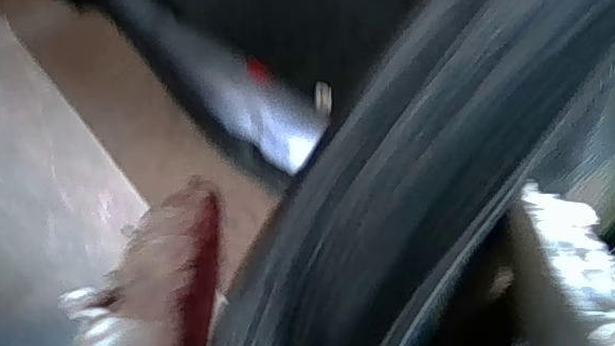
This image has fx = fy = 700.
The difference in camera distance, the spot at (11, 322) minus the spot at (232, 42), is 116 cm.
The distance between the lens and the spot at (236, 40) is 31 cm.
The spot at (329, 50) is at a depth of 28 cm.
The estimated depth of the spot at (36, 212) from the camera is 100 cm.
